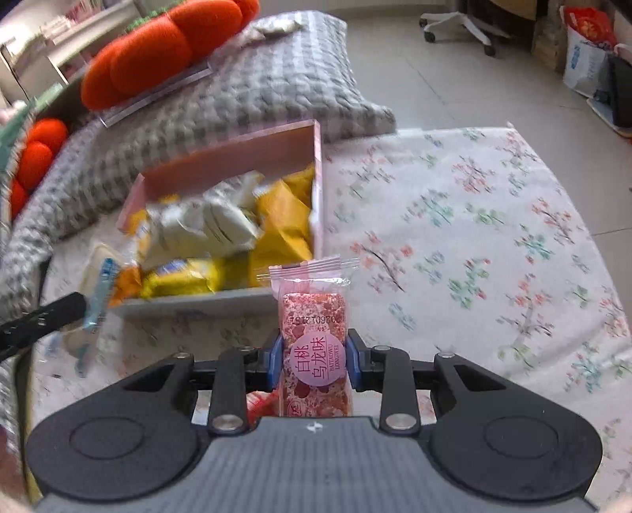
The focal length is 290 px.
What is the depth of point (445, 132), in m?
0.309
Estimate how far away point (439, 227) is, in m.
0.253
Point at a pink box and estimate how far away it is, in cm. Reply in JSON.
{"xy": [277, 152], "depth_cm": 31.7}
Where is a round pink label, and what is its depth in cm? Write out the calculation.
Position in the image: (316, 357)
Opposite edges: (316, 331), (318, 386)
Apparent span = √((318 - 316)² + (386 - 331)²) = 55 px
Actual span ≈ 2.4 cm
Distance from the camera = focal length · actual span / apparent span = 290 · 2.4 / 55 = 12.7 cm
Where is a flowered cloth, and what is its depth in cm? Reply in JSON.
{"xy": [481, 261], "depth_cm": 22.9}
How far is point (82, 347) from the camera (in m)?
0.143
